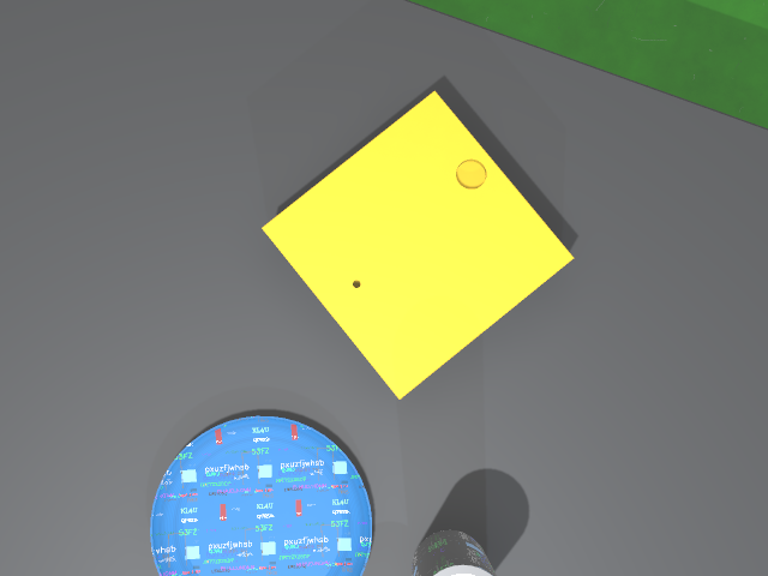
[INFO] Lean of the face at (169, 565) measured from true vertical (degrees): 65
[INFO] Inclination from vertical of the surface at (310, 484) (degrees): 90
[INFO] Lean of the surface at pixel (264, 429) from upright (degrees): 66
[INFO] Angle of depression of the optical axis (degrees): 85
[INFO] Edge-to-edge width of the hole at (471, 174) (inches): 0.8
